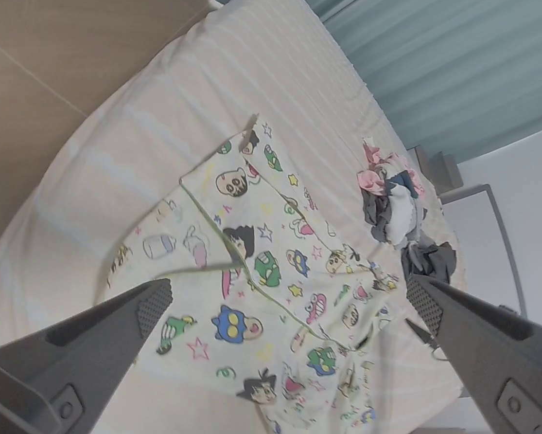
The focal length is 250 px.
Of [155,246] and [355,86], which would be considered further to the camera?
[355,86]

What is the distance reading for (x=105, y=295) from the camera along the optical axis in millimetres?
210

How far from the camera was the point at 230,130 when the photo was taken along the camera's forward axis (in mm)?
369

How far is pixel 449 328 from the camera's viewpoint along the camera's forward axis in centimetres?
7.0

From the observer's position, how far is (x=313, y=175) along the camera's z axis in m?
0.51

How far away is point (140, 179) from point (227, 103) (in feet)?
0.66

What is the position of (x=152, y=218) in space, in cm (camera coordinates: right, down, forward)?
(-12.6, 0.5, 26.0)

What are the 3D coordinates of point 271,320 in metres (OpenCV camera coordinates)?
(-0.001, 0.136, 0.330)

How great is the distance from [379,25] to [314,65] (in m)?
0.78

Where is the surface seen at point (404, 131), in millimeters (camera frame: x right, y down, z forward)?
(1017, -615, 1670)

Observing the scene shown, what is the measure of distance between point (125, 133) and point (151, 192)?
77mm

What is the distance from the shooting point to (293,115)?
520 millimetres

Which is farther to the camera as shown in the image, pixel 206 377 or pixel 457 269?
pixel 457 269

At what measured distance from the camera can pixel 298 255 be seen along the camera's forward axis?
0.39 m

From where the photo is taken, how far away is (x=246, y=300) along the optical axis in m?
0.31

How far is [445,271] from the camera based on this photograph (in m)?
0.80

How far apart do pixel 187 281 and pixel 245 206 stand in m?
0.13

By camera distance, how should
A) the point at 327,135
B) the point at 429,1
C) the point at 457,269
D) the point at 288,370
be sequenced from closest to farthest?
the point at 288,370 < the point at 327,135 < the point at 429,1 < the point at 457,269

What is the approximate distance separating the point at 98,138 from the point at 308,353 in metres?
0.39

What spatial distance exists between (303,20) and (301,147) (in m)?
0.62

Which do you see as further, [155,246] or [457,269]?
[457,269]

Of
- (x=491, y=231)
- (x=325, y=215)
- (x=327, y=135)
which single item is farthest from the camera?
(x=491, y=231)

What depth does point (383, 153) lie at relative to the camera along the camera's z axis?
0.80 metres
